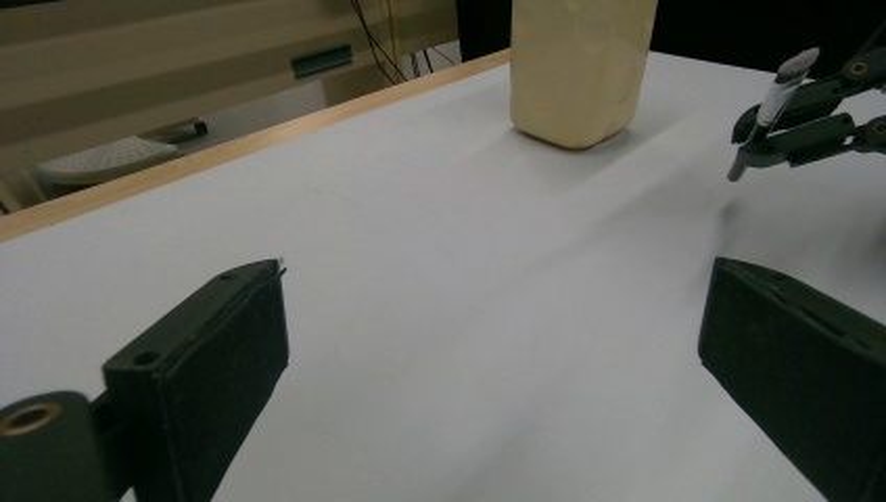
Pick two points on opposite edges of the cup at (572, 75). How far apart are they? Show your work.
True size ≈ 9.7 cm
Opposite edges: (510, 75), (642, 75)
Size in pixels = 642 − 510 = 132 px
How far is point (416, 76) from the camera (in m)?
1.67
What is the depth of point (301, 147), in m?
0.38
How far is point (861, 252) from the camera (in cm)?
23.9
